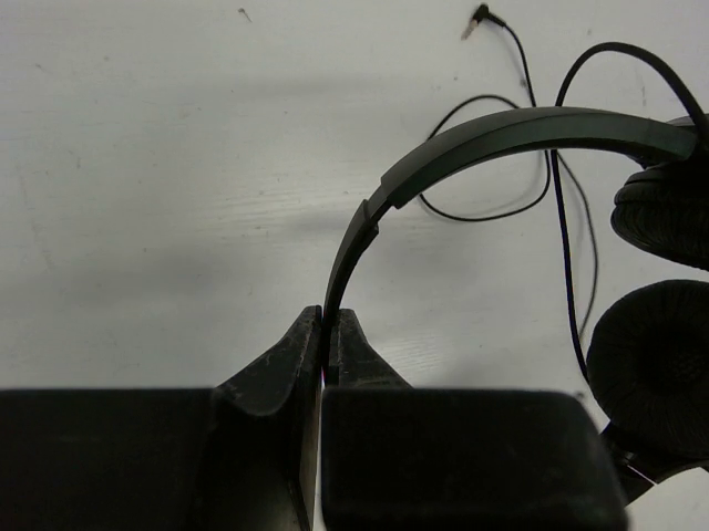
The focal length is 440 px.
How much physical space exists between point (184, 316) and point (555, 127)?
0.790 feet

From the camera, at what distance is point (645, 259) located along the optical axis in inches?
14.03

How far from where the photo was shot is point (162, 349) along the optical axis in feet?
0.901

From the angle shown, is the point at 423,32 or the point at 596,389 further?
the point at 423,32

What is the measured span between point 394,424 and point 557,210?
34.8 centimetres

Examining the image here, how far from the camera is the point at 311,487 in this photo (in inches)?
4.11

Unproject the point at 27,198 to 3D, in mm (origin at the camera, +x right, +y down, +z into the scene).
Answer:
(-189, -42, 254)

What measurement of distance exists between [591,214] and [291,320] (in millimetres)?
249

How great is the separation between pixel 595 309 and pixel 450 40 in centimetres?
23.7

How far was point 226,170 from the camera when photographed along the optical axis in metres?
0.279

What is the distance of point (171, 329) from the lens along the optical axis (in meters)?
0.275

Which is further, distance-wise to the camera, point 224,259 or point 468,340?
point 468,340

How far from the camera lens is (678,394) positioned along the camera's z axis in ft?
0.518

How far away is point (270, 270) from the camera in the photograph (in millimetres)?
288

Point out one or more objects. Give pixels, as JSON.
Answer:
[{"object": "plug", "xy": [479, 17]}]

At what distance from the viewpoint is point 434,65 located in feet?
1.012

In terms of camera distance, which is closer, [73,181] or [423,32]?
[73,181]

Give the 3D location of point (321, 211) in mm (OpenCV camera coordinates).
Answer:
(-16, -39, 294)
